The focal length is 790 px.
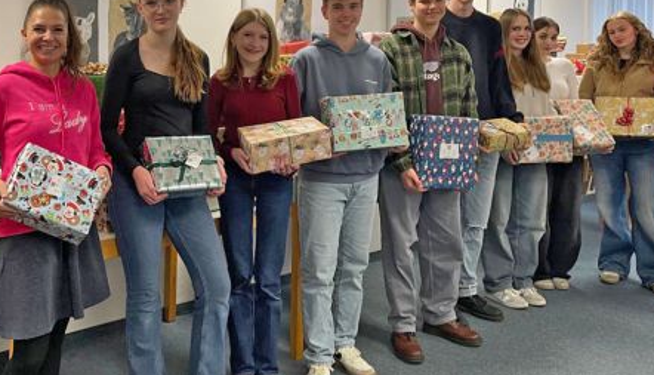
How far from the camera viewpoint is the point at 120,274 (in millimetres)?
3792

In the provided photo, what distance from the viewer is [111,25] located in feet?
11.9

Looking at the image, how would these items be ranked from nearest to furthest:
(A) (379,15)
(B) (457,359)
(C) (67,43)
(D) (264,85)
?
(C) (67,43), (D) (264,85), (B) (457,359), (A) (379,15)

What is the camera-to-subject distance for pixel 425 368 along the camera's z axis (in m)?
3.31

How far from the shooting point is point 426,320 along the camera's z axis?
3.65 meters

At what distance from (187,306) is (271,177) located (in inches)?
61.4

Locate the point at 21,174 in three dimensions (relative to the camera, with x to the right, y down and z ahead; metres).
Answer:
(-0.83, -0.04, 2.16)

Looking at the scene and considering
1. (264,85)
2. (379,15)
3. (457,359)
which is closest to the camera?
(264,85)

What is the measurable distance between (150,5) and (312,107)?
2.44 ft

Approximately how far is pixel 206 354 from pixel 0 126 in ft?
3.23

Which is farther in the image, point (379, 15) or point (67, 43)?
point (379, 15)

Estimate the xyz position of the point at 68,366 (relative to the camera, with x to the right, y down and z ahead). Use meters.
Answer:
(-1.08, 0.75, 3.34)

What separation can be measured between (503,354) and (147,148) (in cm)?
187

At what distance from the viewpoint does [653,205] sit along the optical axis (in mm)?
4300

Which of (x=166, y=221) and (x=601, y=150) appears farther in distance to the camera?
(x=601, y=150)

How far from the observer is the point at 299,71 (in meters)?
2.96

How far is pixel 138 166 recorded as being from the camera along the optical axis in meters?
2.46

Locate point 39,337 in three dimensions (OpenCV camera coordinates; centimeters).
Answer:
(-84, 44, 234)

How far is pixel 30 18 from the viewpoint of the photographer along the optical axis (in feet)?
7.48

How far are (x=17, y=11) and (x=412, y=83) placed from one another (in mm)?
1686

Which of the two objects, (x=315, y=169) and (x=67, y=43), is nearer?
(x=67, y=43)

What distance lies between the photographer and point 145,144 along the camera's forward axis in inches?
97.3

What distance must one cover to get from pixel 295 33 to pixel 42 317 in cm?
256
